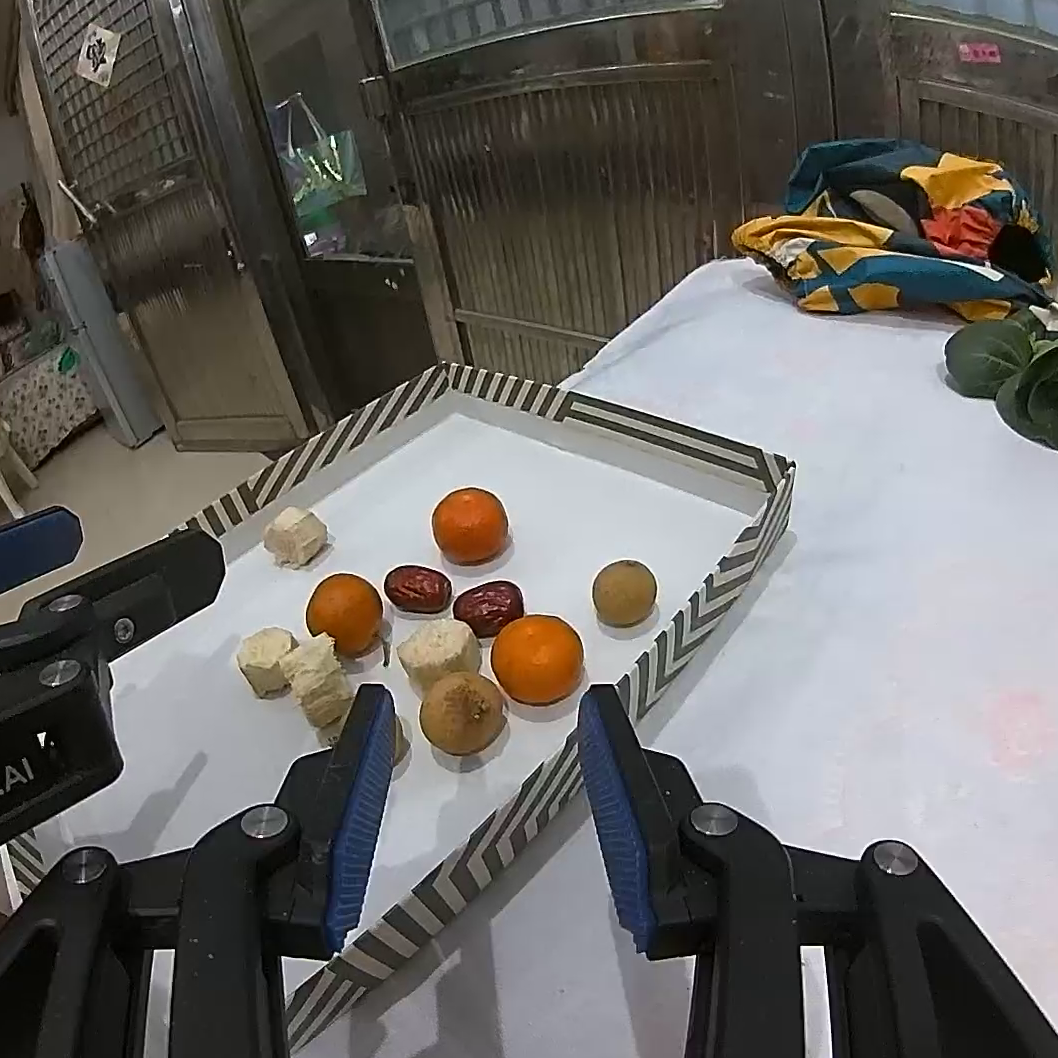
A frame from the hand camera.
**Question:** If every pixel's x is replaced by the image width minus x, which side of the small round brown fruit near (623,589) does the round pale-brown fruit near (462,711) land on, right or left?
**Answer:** Right

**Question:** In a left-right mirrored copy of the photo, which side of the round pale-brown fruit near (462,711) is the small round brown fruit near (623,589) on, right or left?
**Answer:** Left

